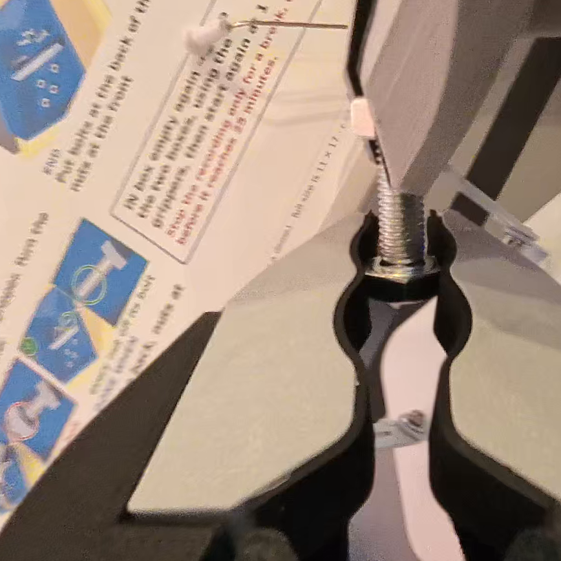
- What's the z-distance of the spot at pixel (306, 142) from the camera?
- 18.1 cm
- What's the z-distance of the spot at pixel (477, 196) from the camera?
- 22.9 cm
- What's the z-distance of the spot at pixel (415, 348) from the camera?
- 37.1 cm
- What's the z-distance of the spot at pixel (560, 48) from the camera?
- 33.8 cm
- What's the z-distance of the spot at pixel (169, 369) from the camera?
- 8.9 cm
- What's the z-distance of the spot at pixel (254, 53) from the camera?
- 19.1 cm
